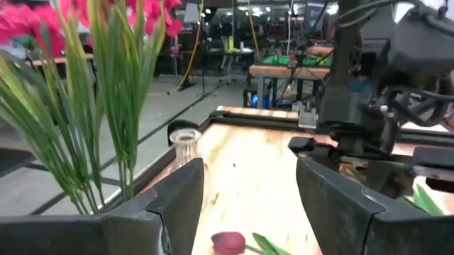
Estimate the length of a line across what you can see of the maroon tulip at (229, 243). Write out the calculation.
Physical span ≈ 4.3 cm
Edges: (213, 243), (245, 243)
Apparent span = 245 - 213 = 32 px
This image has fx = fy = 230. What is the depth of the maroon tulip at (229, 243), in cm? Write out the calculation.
Depth = focal length · physical span / apparent span = 230 · 4.3 / 32 = 30.9 cm
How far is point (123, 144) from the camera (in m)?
0.177
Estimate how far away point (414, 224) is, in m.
0.046
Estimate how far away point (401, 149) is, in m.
0.597
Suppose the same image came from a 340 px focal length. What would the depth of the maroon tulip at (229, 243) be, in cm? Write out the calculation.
Depth = focal length · physical span / apparent span = 340 · 4.3 / 32 = 45.7 cm
